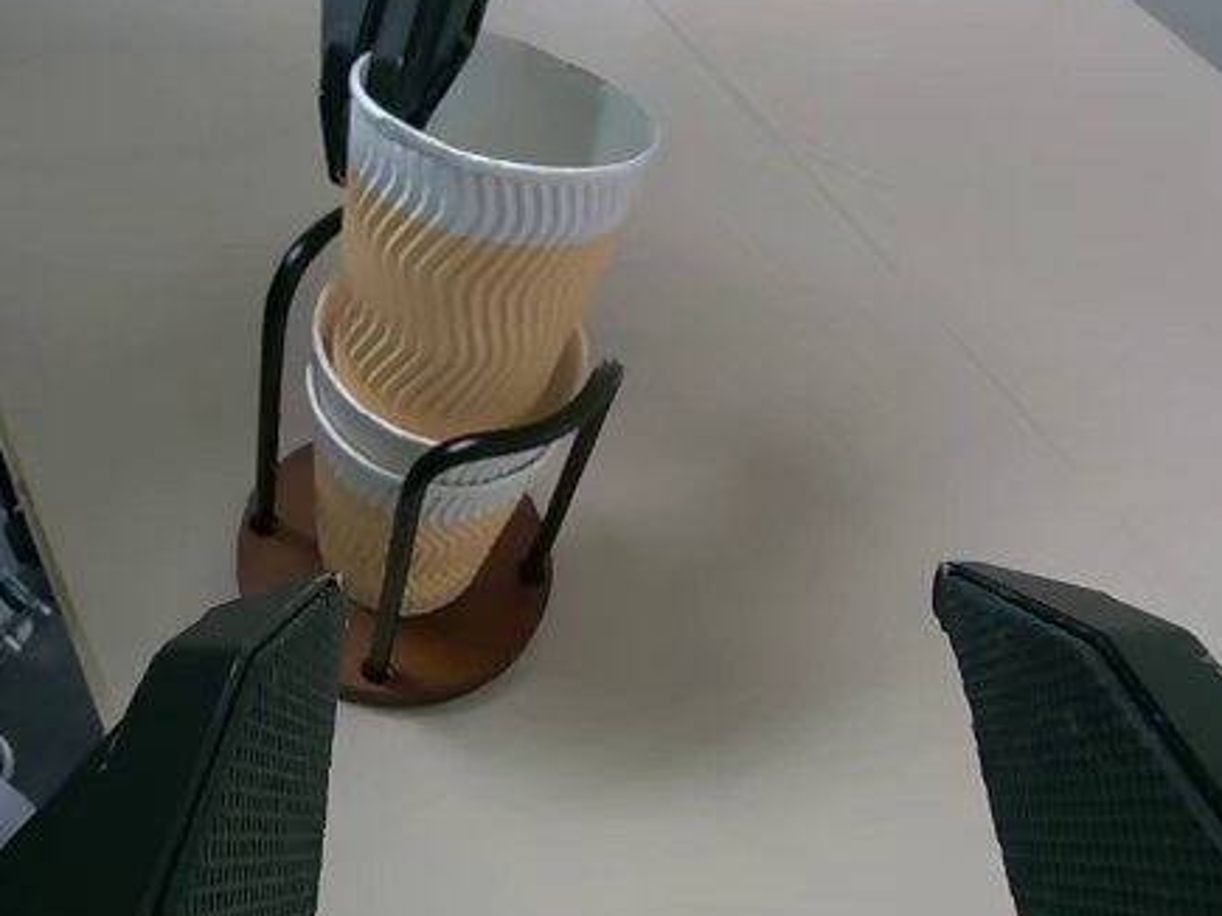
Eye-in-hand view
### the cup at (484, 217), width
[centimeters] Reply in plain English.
Somewhere near 5.9 cm.

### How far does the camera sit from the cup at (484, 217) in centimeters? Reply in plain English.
About 22.2 cm from the camera.

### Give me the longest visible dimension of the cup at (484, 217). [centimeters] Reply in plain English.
It's about 9.3 cm long.

